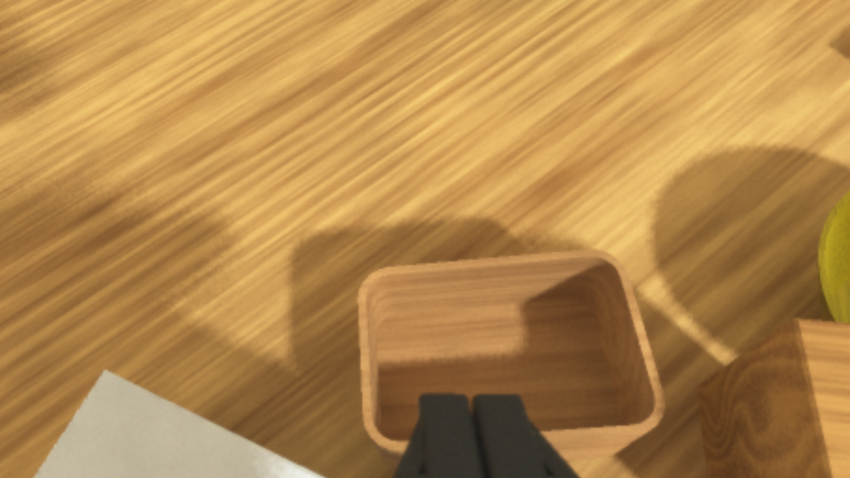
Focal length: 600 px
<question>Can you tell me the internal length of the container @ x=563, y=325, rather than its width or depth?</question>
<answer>7.6 centimetres</answer>
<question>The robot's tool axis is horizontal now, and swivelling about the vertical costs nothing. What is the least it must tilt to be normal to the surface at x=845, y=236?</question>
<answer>28°</answer>
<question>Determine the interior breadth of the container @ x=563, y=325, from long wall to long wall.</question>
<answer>5.0 centimetres</answer>
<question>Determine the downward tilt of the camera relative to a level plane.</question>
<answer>61°</answer>
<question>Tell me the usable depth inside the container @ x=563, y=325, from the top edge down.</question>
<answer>3.4 centimetres</answer>
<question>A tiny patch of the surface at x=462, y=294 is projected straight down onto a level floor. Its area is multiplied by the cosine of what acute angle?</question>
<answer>90°</answer>
